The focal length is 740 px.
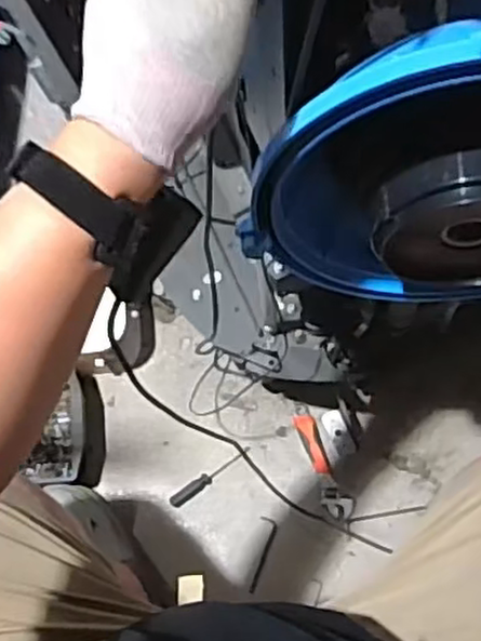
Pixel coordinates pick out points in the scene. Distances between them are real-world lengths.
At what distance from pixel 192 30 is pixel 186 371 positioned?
0.81m

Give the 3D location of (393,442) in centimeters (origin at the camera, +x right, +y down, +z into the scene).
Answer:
(23.0, 18.4, 108.6)

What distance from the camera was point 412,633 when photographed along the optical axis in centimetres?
57.2

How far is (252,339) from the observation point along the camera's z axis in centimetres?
99.3

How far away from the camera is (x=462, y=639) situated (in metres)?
0.54

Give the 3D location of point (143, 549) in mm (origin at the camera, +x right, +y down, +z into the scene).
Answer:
(-144, 339, 1076)

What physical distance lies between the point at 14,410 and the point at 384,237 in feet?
0.89

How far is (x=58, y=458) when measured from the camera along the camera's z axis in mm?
1093

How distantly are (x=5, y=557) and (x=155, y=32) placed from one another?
0.43 metres

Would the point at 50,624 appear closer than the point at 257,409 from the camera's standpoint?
Yes

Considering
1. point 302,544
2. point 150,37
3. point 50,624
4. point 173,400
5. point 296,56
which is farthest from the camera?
point 173,400

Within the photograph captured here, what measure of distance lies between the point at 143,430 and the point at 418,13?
77.7 centimetres

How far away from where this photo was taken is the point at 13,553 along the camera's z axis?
0.62m

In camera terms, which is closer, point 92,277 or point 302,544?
point 92,277

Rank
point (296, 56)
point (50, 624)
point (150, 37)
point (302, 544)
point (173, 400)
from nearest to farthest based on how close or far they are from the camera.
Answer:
1. point (150, 37)
2. point (296, 56)
3. point (50, 624)
4. point (302, 544)
5. point (173, 400)

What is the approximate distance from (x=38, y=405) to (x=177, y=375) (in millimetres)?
754

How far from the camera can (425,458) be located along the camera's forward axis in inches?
42.68

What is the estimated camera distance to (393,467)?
1081 millimetres

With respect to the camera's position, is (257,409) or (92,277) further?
(257,409)

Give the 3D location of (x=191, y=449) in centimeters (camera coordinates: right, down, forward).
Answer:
(-7.3, 19.7, 112.3)

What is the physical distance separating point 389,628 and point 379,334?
0.48m

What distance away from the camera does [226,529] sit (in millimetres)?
1075

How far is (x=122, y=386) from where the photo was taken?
115.9 centimetres
